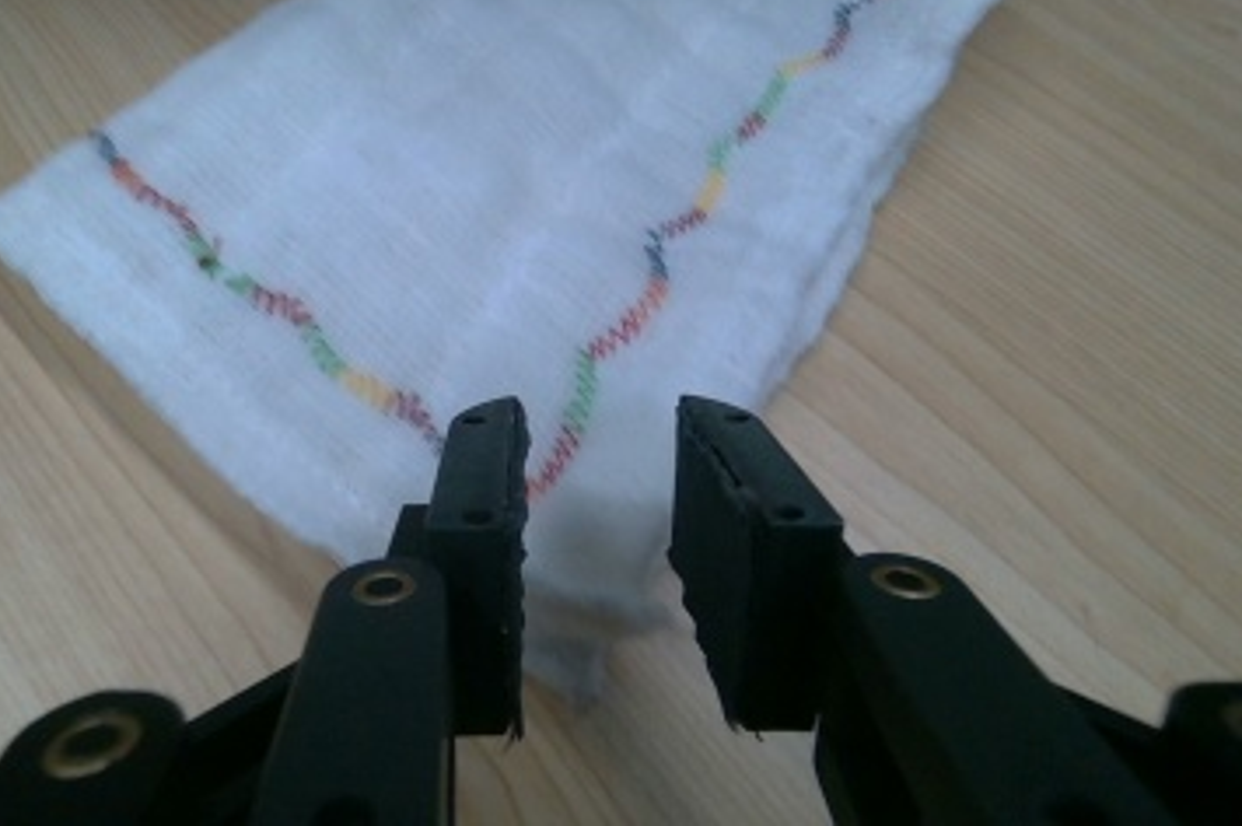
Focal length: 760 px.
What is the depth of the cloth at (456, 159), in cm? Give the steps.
Physical size ≈ 14.6 cm
Edges: (233, 37), (803, 351)
Size in the image = √((803 - 233)² + (351 - 37)²) = 651 px
Depth = focal length × physical size / size in the image = 760 × 14.6 / 651 = 17.0 cm
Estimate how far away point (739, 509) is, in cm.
7.4
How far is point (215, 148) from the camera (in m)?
0.157
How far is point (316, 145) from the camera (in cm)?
15.9
